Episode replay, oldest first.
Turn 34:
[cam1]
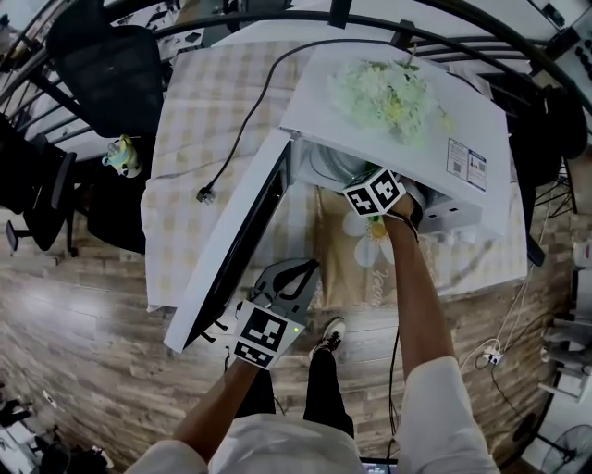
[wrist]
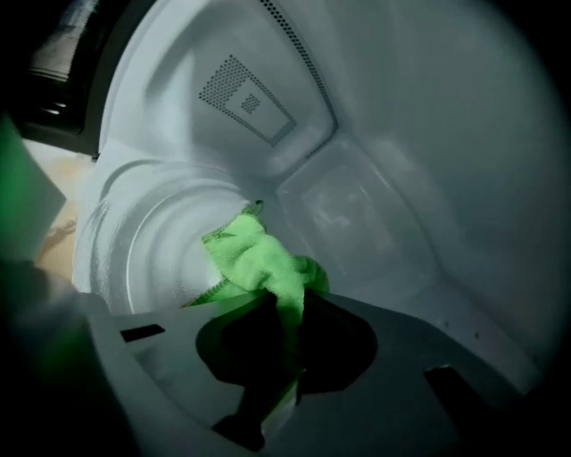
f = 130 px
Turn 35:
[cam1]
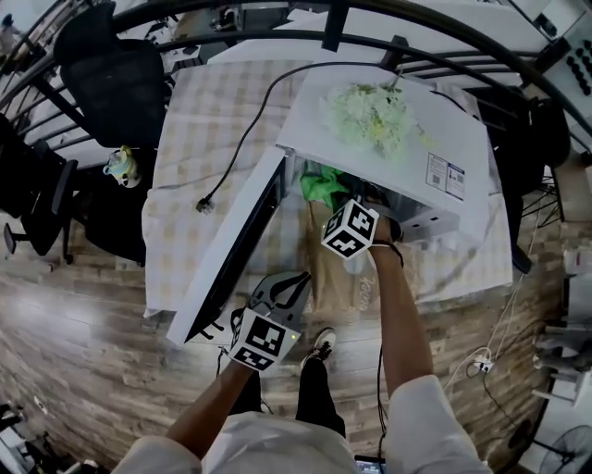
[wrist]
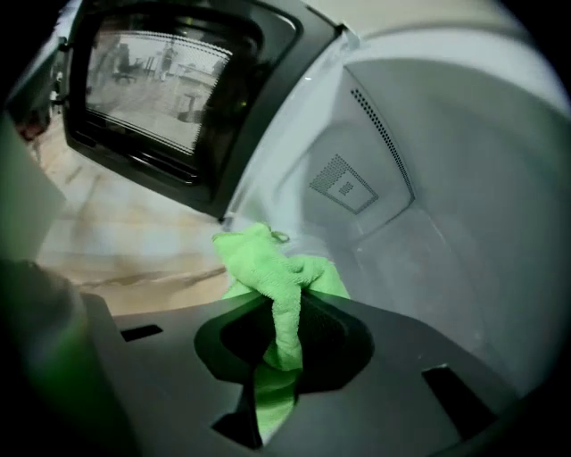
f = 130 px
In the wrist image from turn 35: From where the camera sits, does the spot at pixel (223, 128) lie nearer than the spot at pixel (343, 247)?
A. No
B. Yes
B
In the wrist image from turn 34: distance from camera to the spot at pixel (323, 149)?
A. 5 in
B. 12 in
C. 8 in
C
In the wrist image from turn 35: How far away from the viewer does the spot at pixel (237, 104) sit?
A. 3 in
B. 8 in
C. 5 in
A
